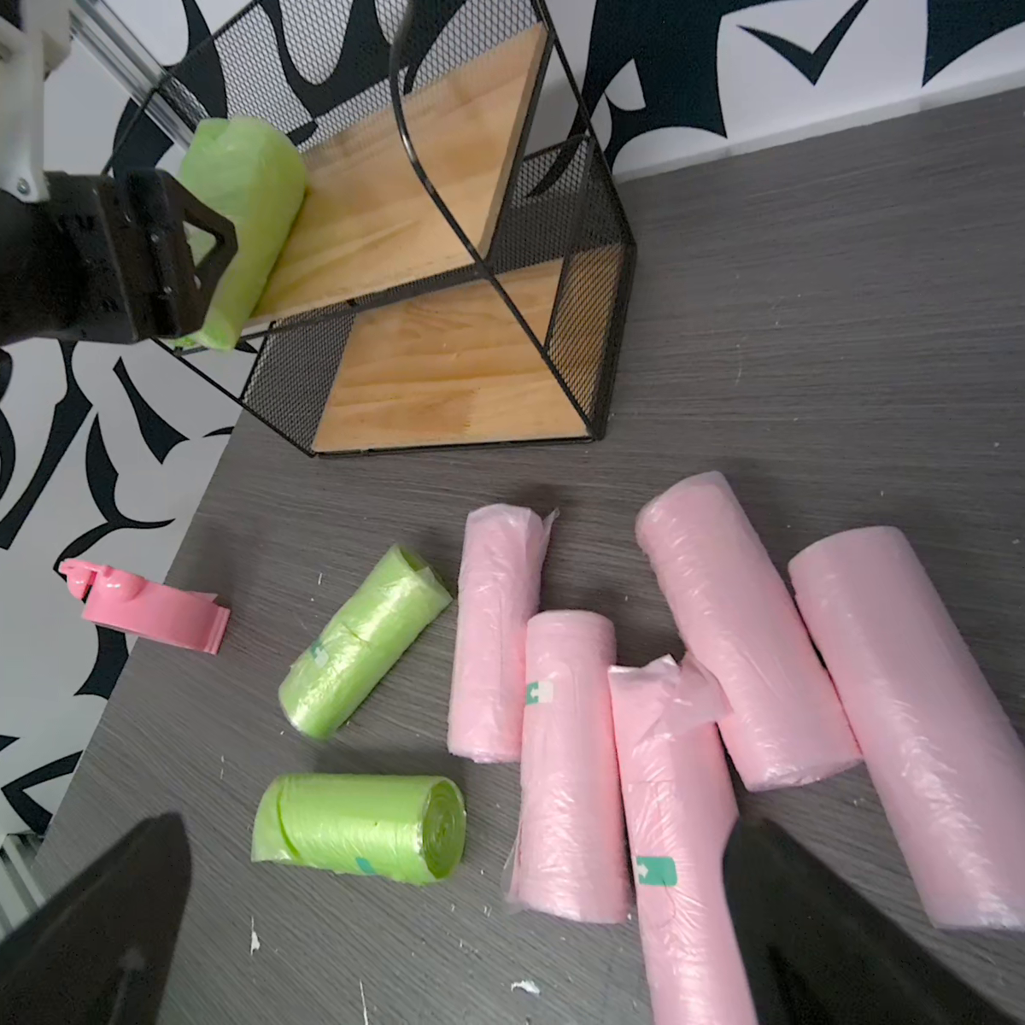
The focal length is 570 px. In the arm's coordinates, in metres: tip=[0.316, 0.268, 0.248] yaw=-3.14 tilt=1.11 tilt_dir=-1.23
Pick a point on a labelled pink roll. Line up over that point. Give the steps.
Labelled pink roll: at (676, 827)
Spot straight below the gripper: (750, 874)
Error right in the image ≈ -0.017 m
Error up in the image ≈ 0.016 m
Image right, in the arm's axes = (cos(yaw), sin(yaw)) = (cos(-3.14), sin(-3.14)) = (-1.000, -0.002)
Image up, in the arm's axes = (-sin(yaw), cos(yaw)) = (0.002, -1.000)
Move = error right × image right + error up × image up = -0.017 × (-1.000, -0.002) + 0.016 × (0.002, -1.000) = (0.017, -0.016) m
Goal = tip + move = (0.316, 0.268) + (0.017, -0.016) = (0.333, 0.252) m
Distance to move = √(0.017² + (-0.016)²) = 0.023 m
Lined up already (within 0.02 m)? 0.023 ≥ 0.02, so no
